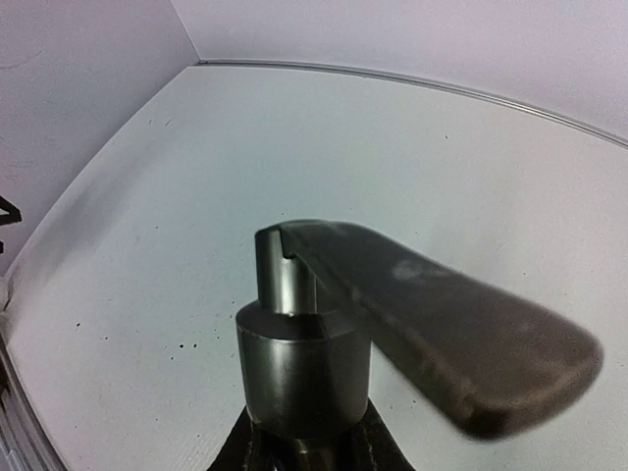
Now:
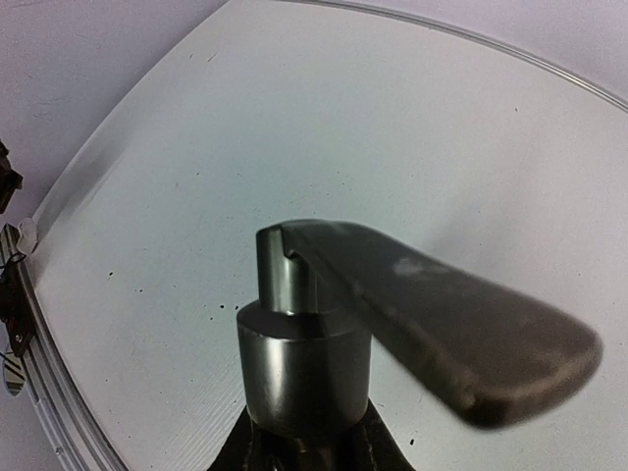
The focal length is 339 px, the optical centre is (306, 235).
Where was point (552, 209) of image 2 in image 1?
[489, 219]
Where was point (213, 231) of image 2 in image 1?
[171, 277]
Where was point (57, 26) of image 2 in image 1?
[27, 91]
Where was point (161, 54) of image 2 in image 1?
[123, 121]
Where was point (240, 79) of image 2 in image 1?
[194, 140]
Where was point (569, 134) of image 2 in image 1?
[499, 151]
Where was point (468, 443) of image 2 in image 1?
[436, 452]
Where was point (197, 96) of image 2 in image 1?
[155, 158]
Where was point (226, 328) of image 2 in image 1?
[186, 366]
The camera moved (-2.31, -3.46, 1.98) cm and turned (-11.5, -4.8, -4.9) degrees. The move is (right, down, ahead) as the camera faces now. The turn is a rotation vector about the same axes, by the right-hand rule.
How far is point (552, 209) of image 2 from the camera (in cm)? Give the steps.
In image 1: (489, 219)
Lens distortion: too large to triangulate
Estimated depth ~ 27.1 cm
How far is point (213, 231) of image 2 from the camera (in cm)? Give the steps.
In image 1: (171, 277)
Lens distortion: too large to triangulate
Estimated depth ~ 37.3 cm
